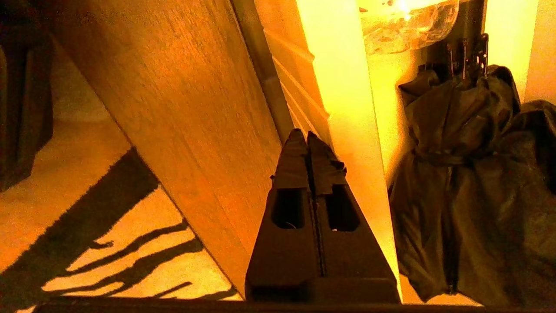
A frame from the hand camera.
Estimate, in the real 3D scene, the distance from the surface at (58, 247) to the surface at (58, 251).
Approx. 8 millimetres.
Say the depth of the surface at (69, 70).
Approx. 441 millimetres.
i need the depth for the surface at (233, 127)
Approx. 537 millimetres.
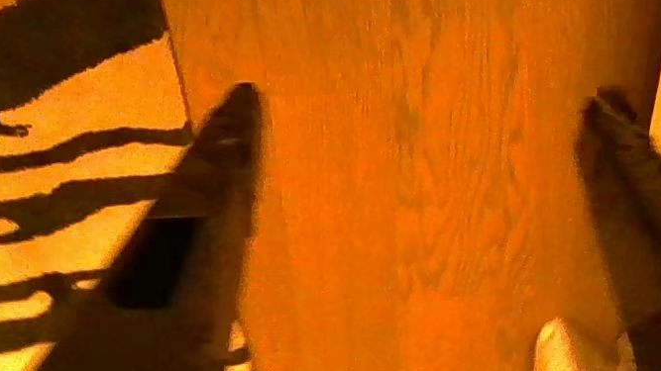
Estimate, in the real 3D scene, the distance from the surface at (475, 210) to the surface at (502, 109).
Approx. 132 millimetres.
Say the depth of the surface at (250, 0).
Approx. 606 millimetres.
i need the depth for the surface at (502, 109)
Approx. 682 millimetres.
